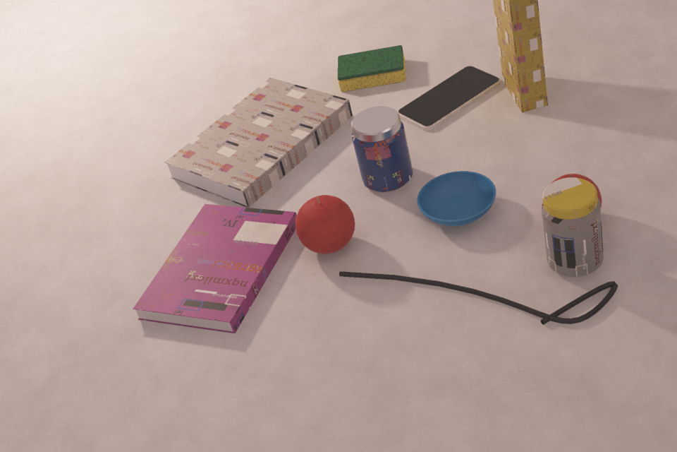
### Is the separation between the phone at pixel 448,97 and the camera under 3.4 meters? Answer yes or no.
yes

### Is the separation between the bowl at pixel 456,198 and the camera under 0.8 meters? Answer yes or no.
no

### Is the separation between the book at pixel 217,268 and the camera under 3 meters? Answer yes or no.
yes

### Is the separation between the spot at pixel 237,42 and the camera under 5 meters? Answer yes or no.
yes

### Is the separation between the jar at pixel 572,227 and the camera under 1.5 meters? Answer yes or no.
yes

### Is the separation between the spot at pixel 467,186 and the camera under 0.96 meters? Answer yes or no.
no

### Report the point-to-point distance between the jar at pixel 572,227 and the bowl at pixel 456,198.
0.24 meters

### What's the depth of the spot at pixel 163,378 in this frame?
1.29 meters

